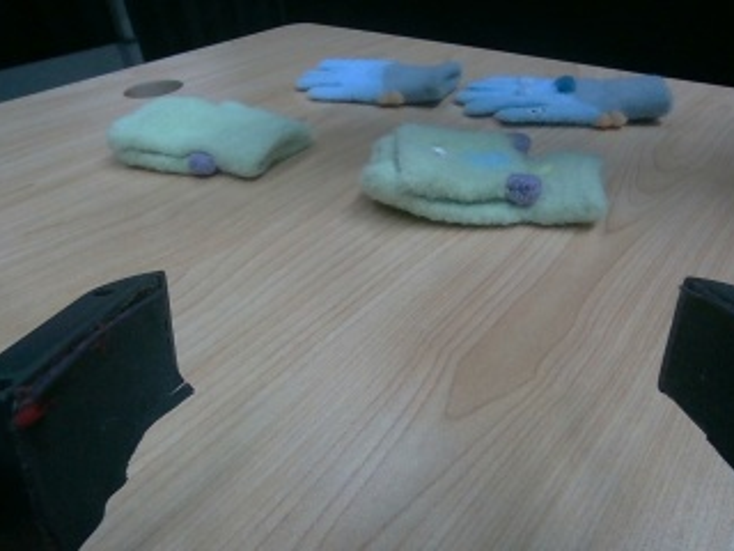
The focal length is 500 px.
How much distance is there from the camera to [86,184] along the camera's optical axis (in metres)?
0.291

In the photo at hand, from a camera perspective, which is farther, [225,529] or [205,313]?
[205,313]

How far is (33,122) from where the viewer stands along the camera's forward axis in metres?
0.382

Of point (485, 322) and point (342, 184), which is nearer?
point (485, 322)

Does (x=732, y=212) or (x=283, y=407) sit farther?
(x=732, y=212)

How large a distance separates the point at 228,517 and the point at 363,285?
101 millimetres

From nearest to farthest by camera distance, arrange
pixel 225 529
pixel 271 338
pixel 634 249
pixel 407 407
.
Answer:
pixel 225 529 → pixel 407 407 → pixel 271 338 → pixel 634 249

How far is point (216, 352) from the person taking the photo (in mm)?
179

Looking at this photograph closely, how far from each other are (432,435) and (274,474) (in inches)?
1.85

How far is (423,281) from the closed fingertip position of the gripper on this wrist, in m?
0.093

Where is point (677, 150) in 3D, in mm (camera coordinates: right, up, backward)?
(182, 73, -287)

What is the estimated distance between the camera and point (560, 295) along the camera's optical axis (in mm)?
194

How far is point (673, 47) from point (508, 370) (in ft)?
1.358

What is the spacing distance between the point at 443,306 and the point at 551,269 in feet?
0.168

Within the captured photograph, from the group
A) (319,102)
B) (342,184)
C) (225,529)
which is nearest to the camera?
(225,529)

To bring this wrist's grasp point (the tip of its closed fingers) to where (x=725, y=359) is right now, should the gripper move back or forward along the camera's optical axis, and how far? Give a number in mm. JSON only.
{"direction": "back", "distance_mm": 38}

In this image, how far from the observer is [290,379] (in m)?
0.167

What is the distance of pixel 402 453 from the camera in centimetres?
14.4

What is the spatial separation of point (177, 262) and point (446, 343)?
0.126 meters

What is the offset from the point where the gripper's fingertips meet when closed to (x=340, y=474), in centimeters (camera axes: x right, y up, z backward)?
(-1.8, -4.8, -2.6)

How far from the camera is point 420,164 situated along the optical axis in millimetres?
228

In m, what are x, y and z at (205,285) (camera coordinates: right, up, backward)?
(-0.068, -0.004, -0.210)

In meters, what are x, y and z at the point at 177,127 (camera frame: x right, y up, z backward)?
(-0.115, 0.090, -0.302)

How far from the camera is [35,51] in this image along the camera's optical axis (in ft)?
4.622

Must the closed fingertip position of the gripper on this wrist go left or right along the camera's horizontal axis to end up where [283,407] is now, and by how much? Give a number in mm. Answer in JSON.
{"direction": "left", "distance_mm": 37}

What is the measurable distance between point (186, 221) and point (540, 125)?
22.8 cm

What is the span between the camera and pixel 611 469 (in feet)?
0.447
